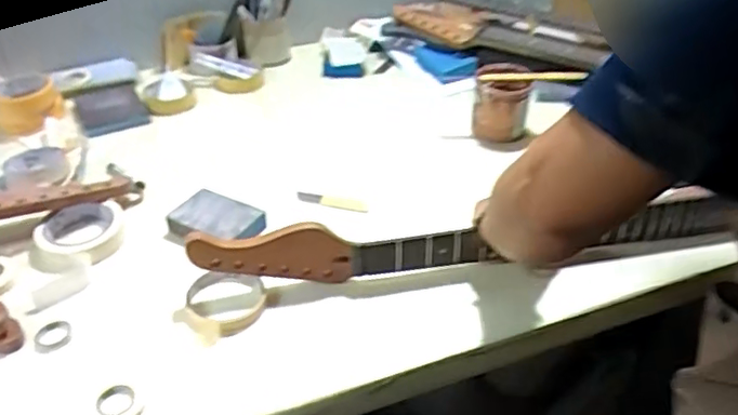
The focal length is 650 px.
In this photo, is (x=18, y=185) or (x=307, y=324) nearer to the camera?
(x=307, y=324)

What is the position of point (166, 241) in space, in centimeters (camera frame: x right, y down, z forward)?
(-25.0, 4.2, 79.4)

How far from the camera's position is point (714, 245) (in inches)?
30.04

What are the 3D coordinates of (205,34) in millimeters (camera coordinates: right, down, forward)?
(-307, -325, 1207)

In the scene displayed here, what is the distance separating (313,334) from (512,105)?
1.556ft

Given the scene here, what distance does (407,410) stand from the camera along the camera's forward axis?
1017mm

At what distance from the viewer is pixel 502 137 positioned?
3.312ft

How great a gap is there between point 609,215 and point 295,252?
0.360m

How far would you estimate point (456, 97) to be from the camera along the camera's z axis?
44.44 inches

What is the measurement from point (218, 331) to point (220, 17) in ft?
2.284

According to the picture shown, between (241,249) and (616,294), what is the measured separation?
0.412 metres

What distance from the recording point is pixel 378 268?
0.716 m

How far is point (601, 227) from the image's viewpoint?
459mm

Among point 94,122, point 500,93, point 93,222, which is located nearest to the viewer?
point 93,222

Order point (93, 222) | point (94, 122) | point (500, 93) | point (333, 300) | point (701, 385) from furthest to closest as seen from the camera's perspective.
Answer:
point (94, 122)
point (500, 93)
point (93, 222)
point (333, 300)
point (701, 385)

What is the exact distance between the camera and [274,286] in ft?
2.346

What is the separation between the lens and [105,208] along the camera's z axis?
0.799 meters

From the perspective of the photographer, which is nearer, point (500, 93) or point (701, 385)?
point (701, 385)

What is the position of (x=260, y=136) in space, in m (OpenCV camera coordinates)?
(-0.210, -0.137, 1.247)

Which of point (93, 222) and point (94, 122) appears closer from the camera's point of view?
point (93, 222)

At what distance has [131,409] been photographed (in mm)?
584

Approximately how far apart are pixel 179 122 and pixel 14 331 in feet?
1.870

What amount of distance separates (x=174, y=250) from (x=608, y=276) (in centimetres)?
51.4
